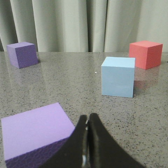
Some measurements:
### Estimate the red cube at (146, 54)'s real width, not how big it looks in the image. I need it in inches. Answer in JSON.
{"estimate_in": 3.3}

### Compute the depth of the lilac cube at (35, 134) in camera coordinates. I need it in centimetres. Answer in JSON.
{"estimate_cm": 15.5}

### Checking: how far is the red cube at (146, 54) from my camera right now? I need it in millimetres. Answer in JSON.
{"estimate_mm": 436}

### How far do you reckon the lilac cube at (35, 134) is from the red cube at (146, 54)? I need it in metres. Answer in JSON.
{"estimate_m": 0.359}

